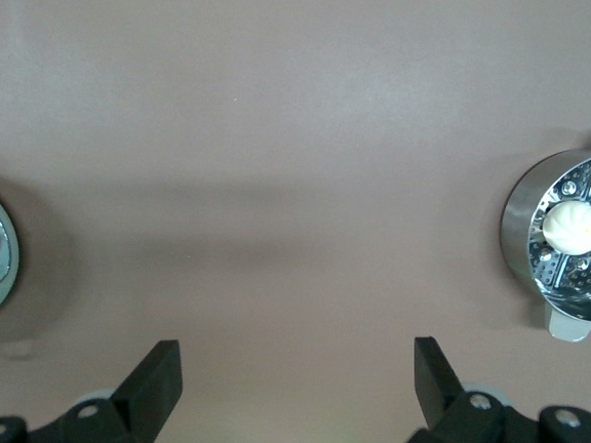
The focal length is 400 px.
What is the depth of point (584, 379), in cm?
63.3
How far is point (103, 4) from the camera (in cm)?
53.3
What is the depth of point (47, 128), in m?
0.557
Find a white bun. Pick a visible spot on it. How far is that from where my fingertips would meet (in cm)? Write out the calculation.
Where the fingertips would meet: pixel (299, 343), depth ≈ 16.4 cm
White bun: pixel (572, 226), depth ≈ 55.1 cm
Ahead = object depth - fingertip depth = 55.1 - 16.4 = 38.7 cm
Right of the fingertips ≈ 35.5 cm
Down from the fingertips ≈ -2.1 cm
Straight-line distance = √(ahead² + right² + down²) = √(38.7² + 35.5² + (-2.1)²) = 52.6 cm
